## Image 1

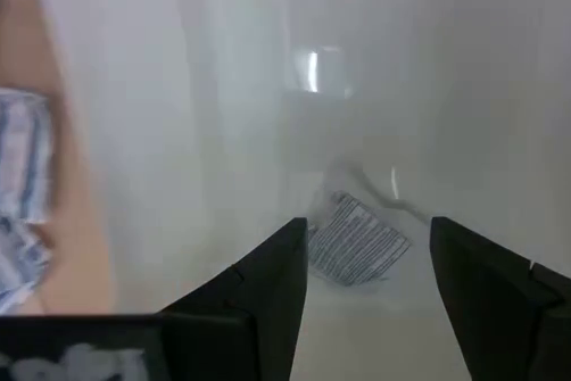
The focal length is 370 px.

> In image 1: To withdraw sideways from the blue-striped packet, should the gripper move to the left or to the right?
right
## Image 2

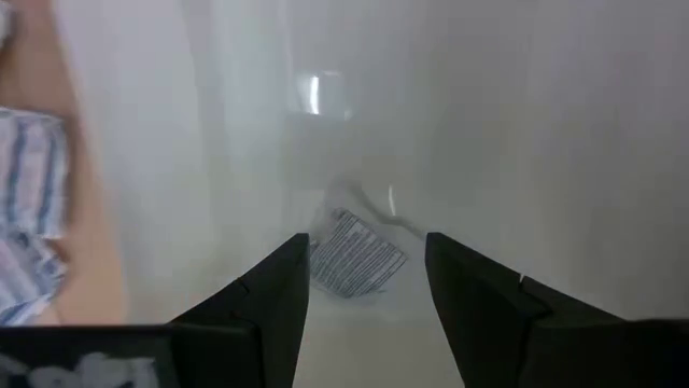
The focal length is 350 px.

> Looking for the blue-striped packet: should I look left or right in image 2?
left
